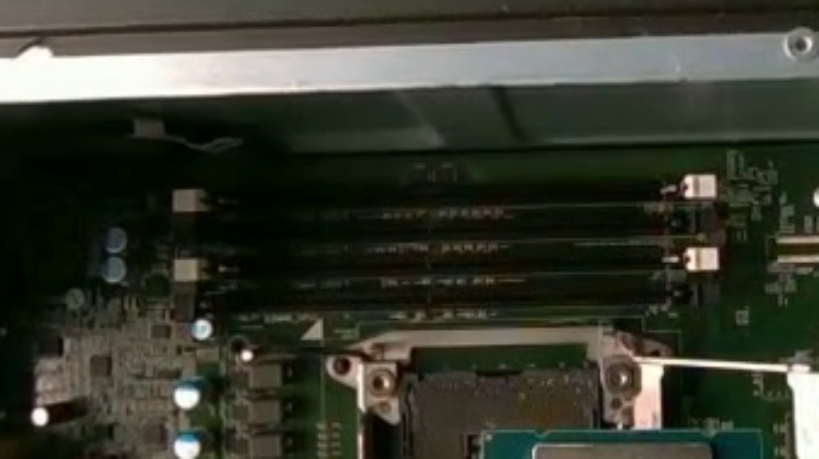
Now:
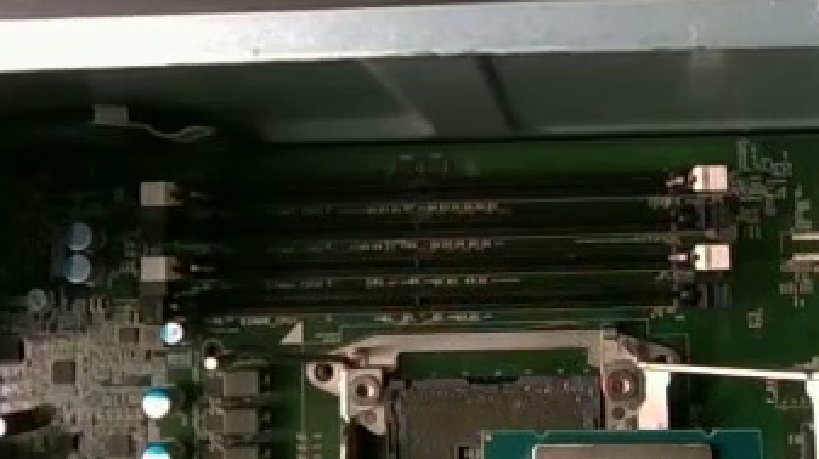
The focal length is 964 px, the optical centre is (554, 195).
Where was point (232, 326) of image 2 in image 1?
[257, 323]
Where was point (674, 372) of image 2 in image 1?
[667, 365]
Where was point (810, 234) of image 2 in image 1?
[794, 237]
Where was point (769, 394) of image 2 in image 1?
[755, 386]
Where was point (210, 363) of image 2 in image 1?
[237, 357]
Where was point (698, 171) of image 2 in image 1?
[689, 179]
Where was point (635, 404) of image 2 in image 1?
[631, 395]
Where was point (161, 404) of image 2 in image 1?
[191, 395]
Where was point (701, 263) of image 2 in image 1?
[692, 264]
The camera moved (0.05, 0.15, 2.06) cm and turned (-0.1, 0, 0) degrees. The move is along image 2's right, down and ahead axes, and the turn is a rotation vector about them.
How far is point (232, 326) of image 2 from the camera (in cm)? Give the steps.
Match in image 1: (257, 323)
Lens distortion: small
With the camera's turn undone = (257, 323) rotated by (0.1, 0, 0) degrees = (257, 321)
Parallax in x = 257 − 232 = 25 px
Pixels from centre = 257 − 554 = -297 px
Depth = (focal length × move right − pixels from centre × move ahead) ÷ parallax = (964 × 0.05 − (-297) × 2.06) ÷ 25 = (48.2 − (-611.82)) ÷ 25 = 660.02 ÷ 25 = 26.4 cm
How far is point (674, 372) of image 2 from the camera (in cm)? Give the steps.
Match in image 1: (667, 365)
Lens distortion: small
With the camera's turn undone = (667, 365) rotated by (0.1, 0, 0) degrees = (667, 363)
Parallax in y = 363 − 372 = -9 px, too small to triangulate
Depth by eye ≈ 26.4 cm
